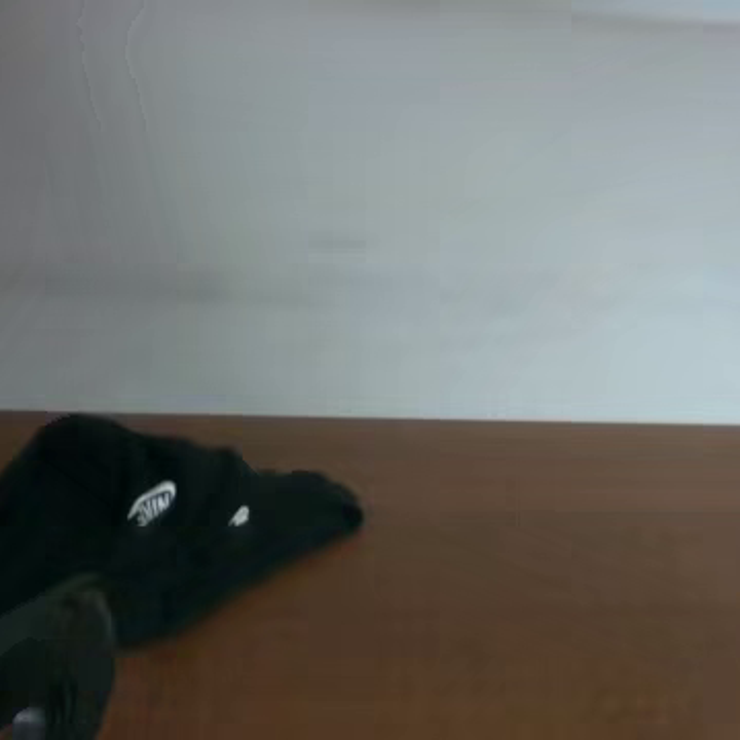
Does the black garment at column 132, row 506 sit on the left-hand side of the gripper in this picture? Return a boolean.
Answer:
true
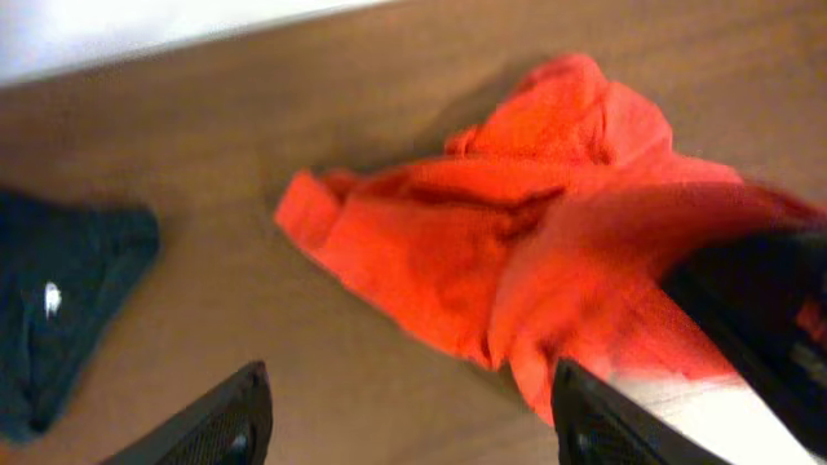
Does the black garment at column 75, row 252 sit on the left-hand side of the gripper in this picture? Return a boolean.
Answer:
true
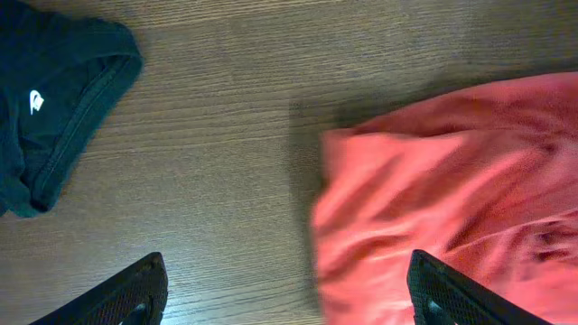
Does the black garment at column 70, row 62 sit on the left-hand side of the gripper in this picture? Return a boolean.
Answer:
true
